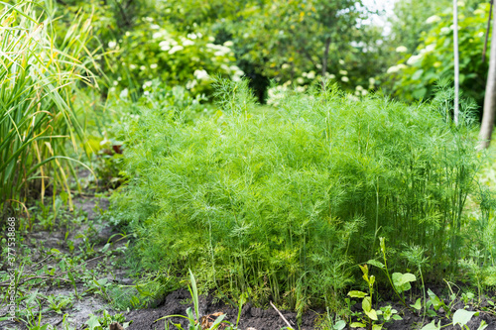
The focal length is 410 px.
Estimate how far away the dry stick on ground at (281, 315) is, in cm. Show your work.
Edge pixels: (269, 301), (293, 329)
Real span ≈ 14.8 cm
Span in the image = √((293 - 269)² + (329 - 301)²) = 37 px
Distance = focal length · real span / span in the image = 410 · 14.8 / 37 = 164.0 cm
